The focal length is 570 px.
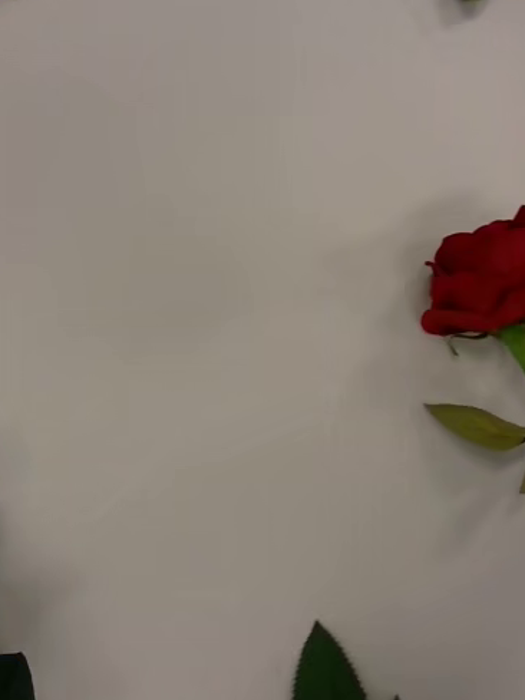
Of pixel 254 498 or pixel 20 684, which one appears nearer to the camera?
pixel 20 684

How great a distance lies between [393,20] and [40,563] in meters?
0.429

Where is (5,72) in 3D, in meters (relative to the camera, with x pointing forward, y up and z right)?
(0.363, 0.170, -0.158)

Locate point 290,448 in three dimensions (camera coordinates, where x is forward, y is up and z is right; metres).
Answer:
(0.331, -0.059, 0.017)

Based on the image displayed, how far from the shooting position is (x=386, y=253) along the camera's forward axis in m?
0.371

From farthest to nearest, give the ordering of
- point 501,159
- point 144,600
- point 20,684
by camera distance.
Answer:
point 501,159 > point 144,600 > point 20,684

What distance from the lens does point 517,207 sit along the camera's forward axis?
0.396m

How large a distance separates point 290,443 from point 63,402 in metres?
0.131

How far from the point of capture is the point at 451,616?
32.0 centimetres

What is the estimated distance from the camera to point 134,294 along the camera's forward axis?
340 mm

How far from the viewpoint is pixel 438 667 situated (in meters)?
0.312

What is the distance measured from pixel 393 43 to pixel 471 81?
0.205 ft

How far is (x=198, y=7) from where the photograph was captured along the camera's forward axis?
395mm

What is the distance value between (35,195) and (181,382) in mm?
142

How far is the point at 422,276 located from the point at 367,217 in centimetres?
5.3

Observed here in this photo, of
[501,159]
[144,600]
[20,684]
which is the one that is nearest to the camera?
[20,684]

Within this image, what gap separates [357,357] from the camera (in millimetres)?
351

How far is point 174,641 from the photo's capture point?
297 millimetres

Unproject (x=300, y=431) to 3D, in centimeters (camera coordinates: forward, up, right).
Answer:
(33.5, -4.9, 2.3)

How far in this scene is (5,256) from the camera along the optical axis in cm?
33.5

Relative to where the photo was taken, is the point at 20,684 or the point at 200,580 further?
the point at 200,580

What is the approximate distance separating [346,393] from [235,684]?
0.582ft

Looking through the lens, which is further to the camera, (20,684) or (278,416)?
(278,416)
